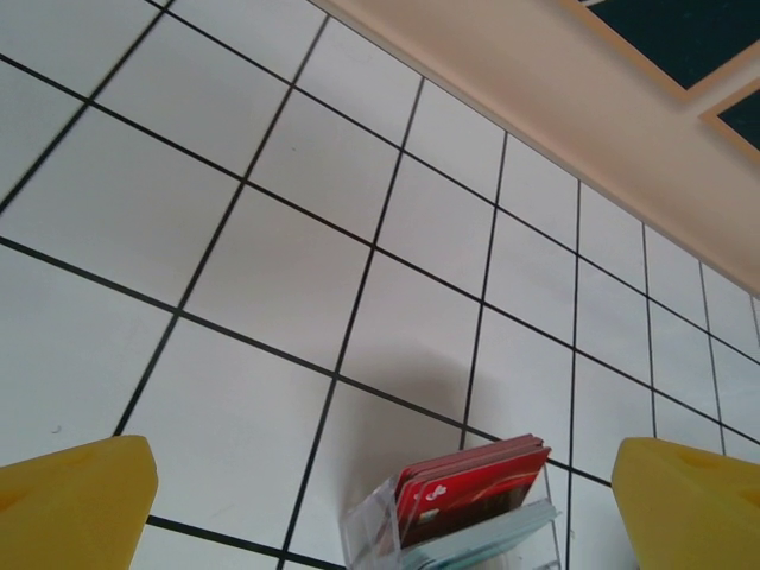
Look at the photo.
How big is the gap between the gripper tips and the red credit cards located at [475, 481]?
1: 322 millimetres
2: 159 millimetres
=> 2
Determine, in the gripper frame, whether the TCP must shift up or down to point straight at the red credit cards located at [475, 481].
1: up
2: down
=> 2
